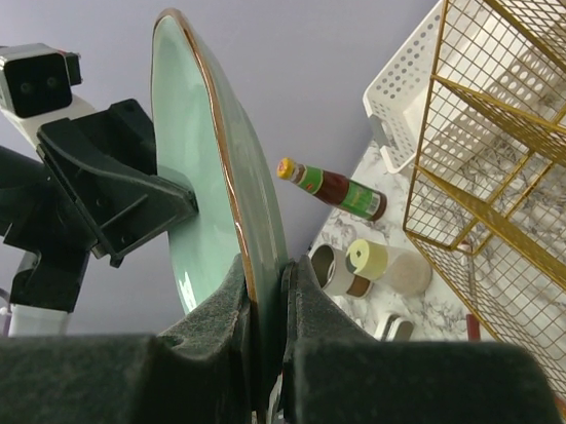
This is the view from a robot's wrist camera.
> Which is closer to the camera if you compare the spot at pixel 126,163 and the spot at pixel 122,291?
The spot at pixel 126,163
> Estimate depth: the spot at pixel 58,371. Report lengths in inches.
~1.3 inches
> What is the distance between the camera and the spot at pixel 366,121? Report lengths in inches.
~31.6 inches
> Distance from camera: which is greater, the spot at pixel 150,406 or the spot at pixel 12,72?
The spot at pixel 12,72
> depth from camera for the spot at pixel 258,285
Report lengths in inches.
~4.2 inches
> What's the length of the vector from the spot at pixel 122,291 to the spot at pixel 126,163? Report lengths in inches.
~23.7 inches
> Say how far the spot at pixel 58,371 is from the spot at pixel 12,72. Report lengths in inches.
~11.9 inches
